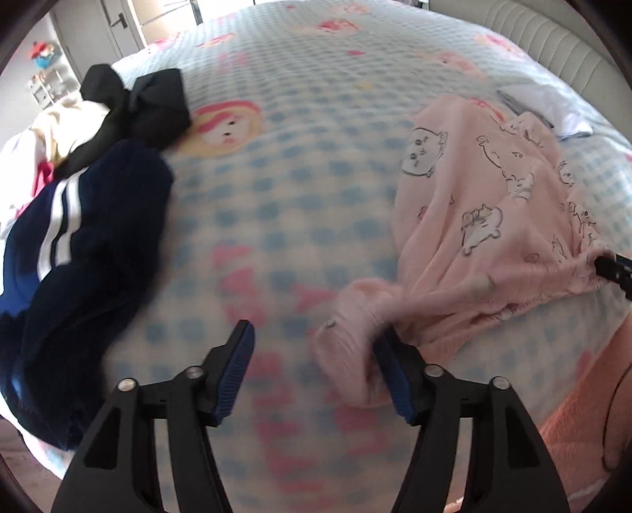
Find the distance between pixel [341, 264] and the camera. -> Roughly 14 centimetres.
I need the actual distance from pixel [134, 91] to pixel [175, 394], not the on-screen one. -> It's about 33 centimetres.
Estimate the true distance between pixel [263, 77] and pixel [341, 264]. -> About 31 centimetres, straight-line.
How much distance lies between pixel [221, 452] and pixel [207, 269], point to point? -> 11 centimetres
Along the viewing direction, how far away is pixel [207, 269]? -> Approximately 14 centimetres.
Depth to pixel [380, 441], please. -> Somewhere near 10 centimetres.
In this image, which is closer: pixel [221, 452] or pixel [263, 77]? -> That would be pixel [221, 452].
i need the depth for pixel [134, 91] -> Pixel [134, 91] sits about 19 centimetres away.
